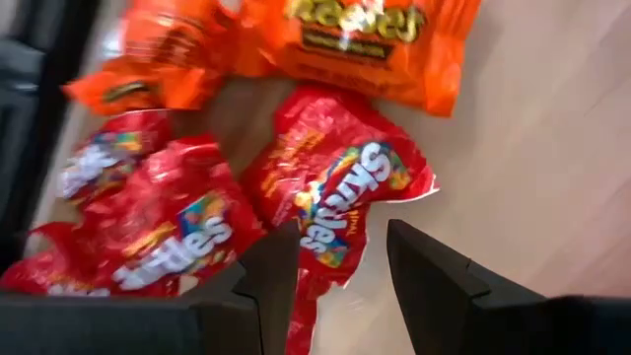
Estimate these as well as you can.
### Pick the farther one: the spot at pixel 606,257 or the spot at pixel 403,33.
The spot at pixel 606,257.

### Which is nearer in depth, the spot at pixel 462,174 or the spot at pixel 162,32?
The spot at pixel 162,32.

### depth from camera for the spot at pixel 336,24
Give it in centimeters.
10.9 centimetres.

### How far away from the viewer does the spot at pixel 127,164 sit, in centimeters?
12.2 centimetres.

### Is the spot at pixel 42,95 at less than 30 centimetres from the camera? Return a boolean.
True

